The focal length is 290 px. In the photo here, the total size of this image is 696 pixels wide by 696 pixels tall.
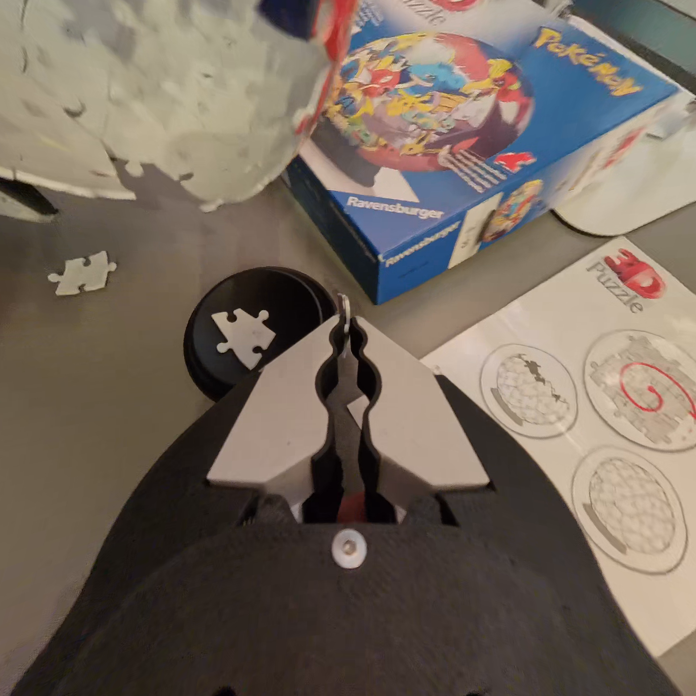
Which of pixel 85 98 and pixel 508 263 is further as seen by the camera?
pixel 508 263

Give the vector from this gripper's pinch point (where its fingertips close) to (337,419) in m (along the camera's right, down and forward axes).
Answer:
(-0.006, 0.053, 0.002)

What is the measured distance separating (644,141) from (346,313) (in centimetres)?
26.6

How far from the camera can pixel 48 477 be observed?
0.483 feet

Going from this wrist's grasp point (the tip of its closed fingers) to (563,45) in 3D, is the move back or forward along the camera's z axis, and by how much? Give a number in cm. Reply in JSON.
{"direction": "forward", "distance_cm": 2.1}

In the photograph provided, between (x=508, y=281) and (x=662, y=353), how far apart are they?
0.089 metres

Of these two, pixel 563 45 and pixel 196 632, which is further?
pixel 563 45

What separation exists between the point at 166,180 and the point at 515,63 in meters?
0.218

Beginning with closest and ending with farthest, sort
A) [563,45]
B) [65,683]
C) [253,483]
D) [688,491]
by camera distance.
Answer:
[65,683] < [253,483] < [688,491] < [563,45]

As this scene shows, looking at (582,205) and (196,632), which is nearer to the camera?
(196,632)

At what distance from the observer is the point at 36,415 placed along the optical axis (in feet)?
0.520

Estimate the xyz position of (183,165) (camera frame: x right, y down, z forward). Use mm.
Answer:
(-35, -39, 63)

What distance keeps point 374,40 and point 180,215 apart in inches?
6.74

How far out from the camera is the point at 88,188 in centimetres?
6.8

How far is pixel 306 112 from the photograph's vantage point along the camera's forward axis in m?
0.067

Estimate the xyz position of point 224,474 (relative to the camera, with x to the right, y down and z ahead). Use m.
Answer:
(-0.028, 0.028, 0.065)

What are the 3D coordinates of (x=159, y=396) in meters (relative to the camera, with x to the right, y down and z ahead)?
(-0.104, 0.027, 0.161)

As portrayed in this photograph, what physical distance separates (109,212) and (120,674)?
26.0 cm

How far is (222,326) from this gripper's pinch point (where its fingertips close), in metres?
0.070

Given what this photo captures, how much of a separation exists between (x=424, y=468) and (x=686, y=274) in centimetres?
23.1

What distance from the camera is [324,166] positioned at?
0.153 metres

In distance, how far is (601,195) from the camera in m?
0.198

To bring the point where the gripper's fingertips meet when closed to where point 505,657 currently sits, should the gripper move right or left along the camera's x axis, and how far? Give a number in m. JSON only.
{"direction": "right", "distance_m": 0.021}

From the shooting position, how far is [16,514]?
0.142 m

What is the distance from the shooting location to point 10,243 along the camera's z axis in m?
0.200

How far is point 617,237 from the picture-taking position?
0.190m

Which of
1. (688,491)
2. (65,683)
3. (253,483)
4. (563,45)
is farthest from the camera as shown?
(563,45)
